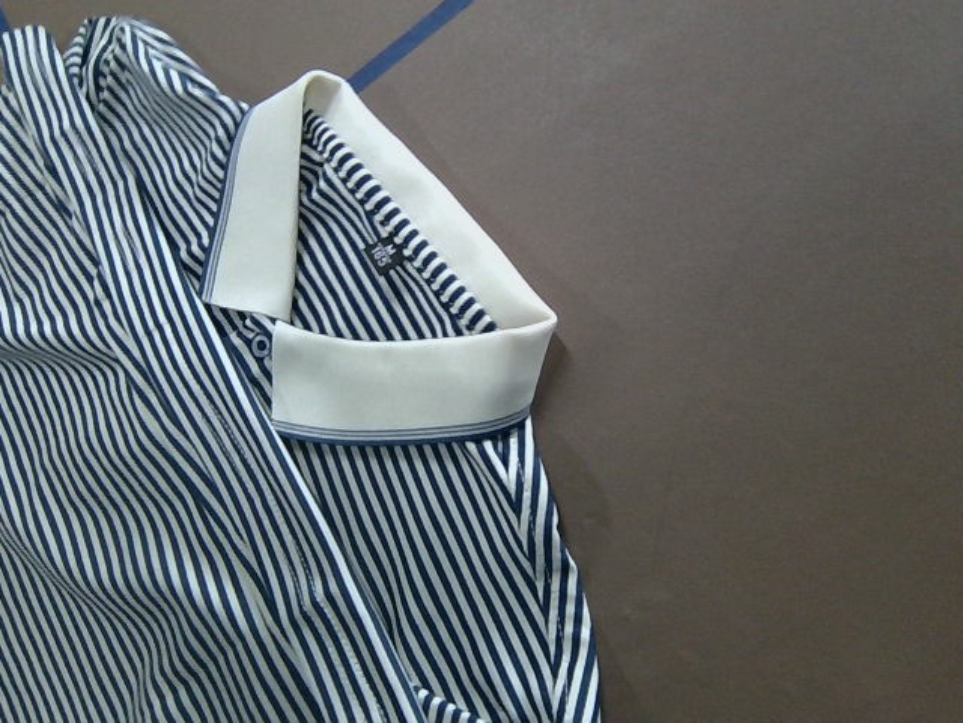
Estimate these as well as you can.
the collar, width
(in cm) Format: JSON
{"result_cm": 10.4}
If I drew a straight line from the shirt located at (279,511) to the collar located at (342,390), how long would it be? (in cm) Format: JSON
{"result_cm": 5.6}
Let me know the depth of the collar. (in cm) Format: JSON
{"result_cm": 28.9}
